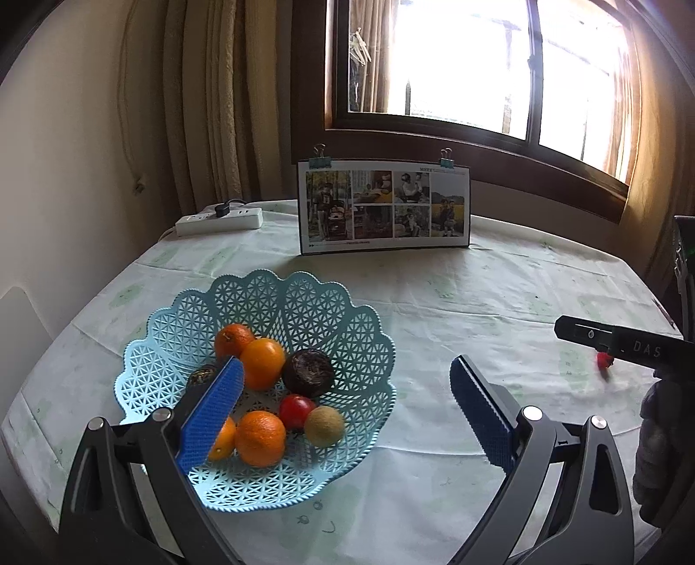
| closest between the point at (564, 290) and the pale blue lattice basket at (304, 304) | The pale blue lattice basket at (304, 304). |
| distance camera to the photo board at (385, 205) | 15.8 inches. |
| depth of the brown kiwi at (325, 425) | 5.9 inches. |
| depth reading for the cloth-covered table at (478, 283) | 13.8 inches. |
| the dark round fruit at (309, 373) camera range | 7.7 inches. |
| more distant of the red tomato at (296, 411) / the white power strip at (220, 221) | The white power strip. |
